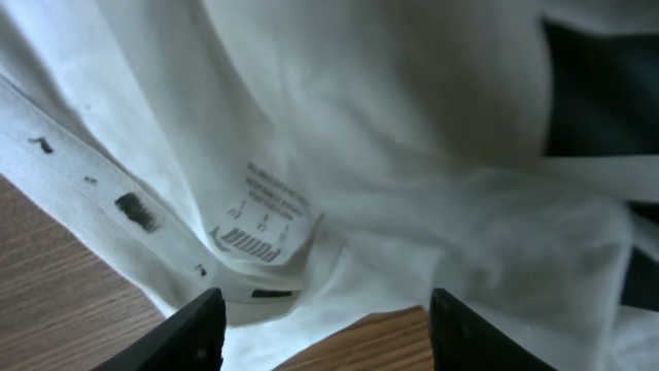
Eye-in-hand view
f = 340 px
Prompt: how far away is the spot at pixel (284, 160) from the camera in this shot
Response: It's roughly 129 mm from the lens.

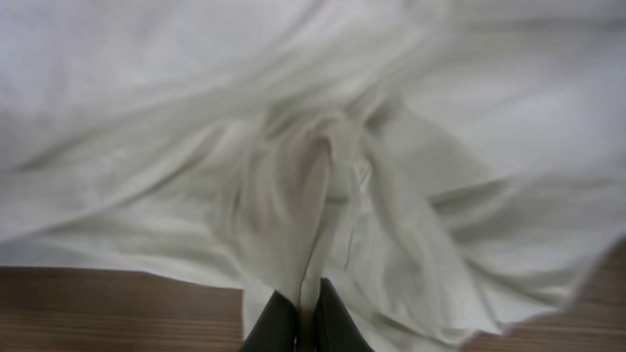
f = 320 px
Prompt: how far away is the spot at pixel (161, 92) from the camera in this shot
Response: It's roughly 180 mm from the lens.

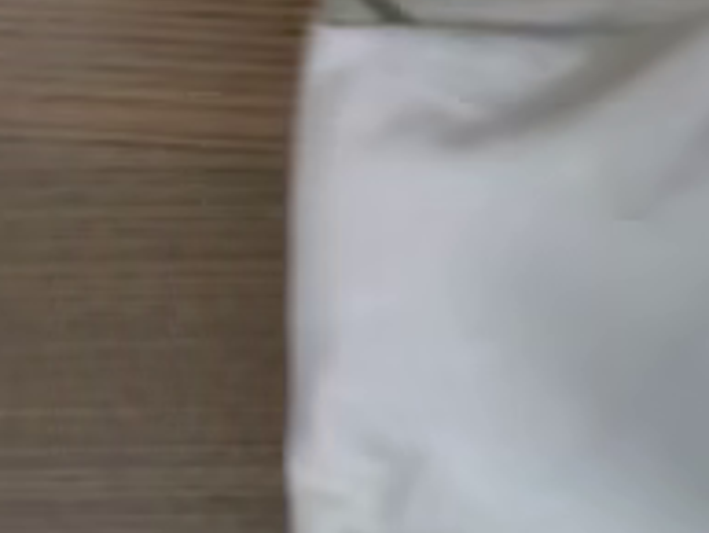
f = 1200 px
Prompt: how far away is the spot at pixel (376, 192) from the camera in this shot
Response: It's roughly 236 mm from the lens.

